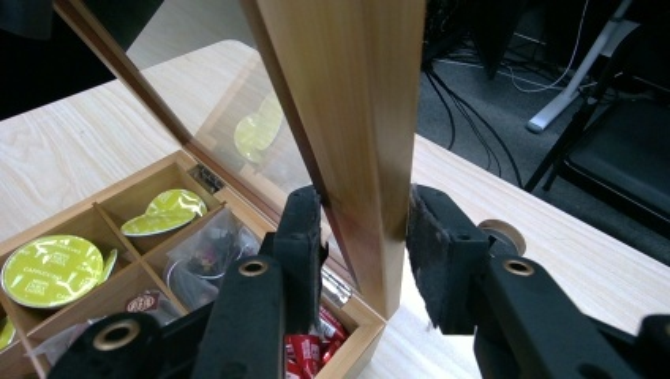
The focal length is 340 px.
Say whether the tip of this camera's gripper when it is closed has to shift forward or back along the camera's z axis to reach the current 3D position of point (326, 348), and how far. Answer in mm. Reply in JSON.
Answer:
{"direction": "forward", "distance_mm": 109}

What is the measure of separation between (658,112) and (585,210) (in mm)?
434

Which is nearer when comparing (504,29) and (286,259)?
(286,259)

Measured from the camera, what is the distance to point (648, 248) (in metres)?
1.126

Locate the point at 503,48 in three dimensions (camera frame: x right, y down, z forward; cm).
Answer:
(73.5, -61.6, 147.4)

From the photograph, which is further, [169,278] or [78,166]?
[78,166]

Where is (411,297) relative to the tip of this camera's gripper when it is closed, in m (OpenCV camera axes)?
(0.060, 0.086, 0.189)

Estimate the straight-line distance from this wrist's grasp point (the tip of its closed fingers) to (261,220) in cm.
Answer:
15.8

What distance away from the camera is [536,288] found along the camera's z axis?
0.202 feet

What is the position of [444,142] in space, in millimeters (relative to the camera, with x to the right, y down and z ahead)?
(472, -202, 1454)

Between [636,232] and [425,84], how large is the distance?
1.068m

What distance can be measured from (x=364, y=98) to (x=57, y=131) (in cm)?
51.0

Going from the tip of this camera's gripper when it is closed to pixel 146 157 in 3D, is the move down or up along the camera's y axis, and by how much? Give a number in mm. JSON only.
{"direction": "up", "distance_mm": 47}

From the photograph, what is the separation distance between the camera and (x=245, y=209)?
263 mm

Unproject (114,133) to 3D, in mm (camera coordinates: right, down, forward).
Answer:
(-274, -71, 427)

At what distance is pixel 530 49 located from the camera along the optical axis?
1.985m

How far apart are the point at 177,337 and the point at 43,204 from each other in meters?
0.394

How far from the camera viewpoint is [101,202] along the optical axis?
262 millimetres

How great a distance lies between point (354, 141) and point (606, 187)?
35.68 inches

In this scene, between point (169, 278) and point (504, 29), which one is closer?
point (169, 278)

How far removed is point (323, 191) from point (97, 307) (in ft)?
0.674

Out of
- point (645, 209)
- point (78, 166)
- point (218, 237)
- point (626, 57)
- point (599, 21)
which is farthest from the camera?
point (599, 21)

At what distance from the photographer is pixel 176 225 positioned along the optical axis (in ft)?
0.827

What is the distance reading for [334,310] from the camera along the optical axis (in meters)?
0.219

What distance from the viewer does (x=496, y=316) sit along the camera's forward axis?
62 mm

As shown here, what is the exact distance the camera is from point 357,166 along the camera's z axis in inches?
2.86

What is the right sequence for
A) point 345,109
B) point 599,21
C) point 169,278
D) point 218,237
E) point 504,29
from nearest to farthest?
point 345,109 < point 169,278 < point 218,237 < point 504,29 < point 599,21
